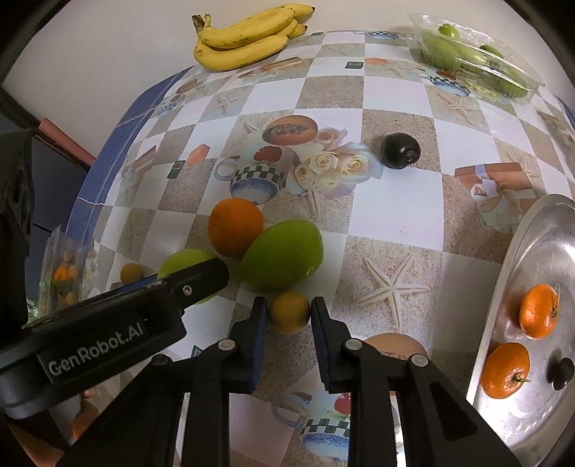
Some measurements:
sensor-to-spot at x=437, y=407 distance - 4.5 centimetres
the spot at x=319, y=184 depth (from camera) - 15.6 centimetres
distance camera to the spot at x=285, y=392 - 12.0 centimetres
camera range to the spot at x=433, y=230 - 12.1 centimetres
